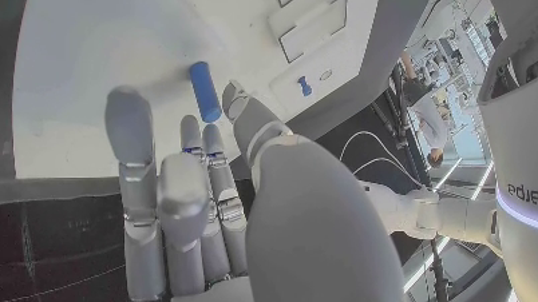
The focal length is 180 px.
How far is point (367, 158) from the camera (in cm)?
67.8
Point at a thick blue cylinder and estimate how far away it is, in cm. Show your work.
Position in the image: (209, 104)
Endpoints: (197, 63), (213, 120)
Span in pixels = sqrt((213 - 197)^2 + (120 - 63)^2) = 59 px
True span: about 4.2 cm
Depth = focal length * true span / span in pixels = 180 * 4.2 / 59 = 12.8 cm
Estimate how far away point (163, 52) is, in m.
0.108
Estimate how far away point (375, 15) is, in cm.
17.4
